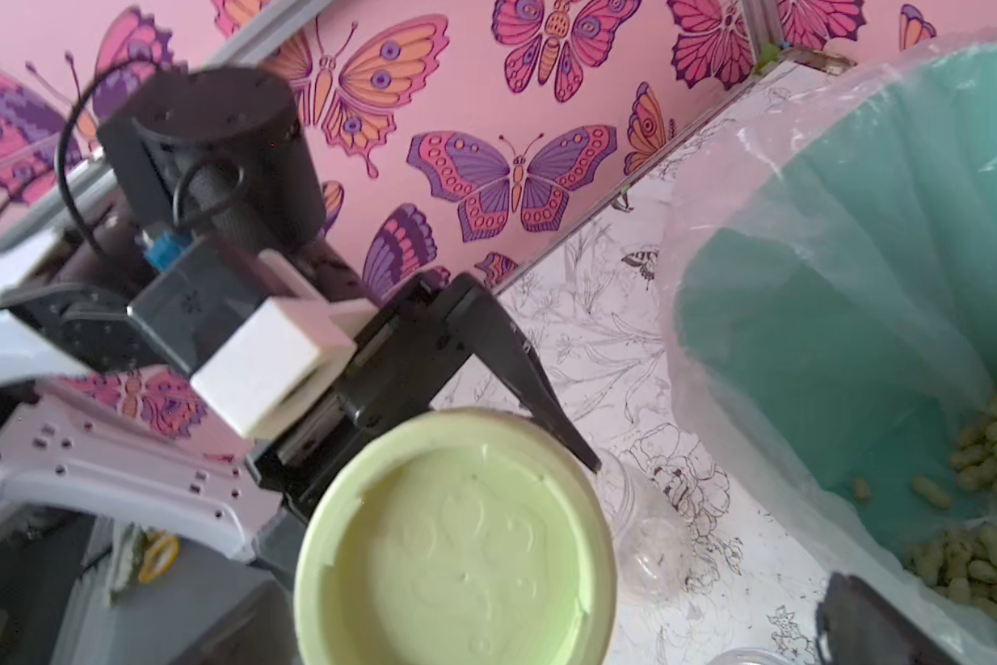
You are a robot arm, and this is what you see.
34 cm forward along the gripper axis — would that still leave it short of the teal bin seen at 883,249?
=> no
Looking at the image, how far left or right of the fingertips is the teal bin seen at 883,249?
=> For the teal bin seen at 883,249: 6.8 in to the right.
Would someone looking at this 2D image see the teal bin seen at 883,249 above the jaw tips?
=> Yes.
